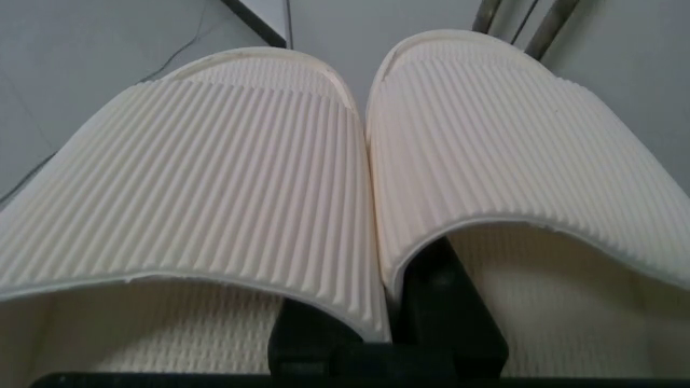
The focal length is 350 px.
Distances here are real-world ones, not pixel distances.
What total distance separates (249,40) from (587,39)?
113.1 centimetres

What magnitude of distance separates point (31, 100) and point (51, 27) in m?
0.318

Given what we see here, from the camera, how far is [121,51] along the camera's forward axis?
3.830 feet

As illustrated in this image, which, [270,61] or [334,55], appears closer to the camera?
[270,61]

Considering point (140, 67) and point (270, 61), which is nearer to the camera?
point (270, 61)

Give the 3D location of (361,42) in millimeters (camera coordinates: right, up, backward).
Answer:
(21, 157, -366)

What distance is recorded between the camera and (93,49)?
1.178 meters

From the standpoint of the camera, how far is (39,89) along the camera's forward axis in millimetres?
1122

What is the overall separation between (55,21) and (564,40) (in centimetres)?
163.3

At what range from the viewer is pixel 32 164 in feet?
3.316

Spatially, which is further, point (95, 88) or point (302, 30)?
point (95, 88)

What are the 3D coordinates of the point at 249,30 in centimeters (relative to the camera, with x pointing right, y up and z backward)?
(-30.9, 54.4, -117.7)

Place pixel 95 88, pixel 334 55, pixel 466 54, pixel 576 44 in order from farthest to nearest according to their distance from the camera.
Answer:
pixel 95 88 → pixel 334 55 → pixel 576 44 → pixel 466 54

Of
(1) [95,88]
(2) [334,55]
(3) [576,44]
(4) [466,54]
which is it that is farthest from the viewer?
(1) [95,88]

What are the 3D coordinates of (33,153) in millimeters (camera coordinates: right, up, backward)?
(-907, 112, -1026)

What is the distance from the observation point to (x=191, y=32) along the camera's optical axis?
1188 mm

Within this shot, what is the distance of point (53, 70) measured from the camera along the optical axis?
1.150 m

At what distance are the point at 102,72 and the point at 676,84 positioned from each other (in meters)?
1.392

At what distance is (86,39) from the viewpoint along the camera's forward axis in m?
1.199

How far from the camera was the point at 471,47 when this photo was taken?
16.0cm

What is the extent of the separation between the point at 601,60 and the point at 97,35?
1485 mm

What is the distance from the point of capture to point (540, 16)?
218mm

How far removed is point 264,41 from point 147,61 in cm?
39.1
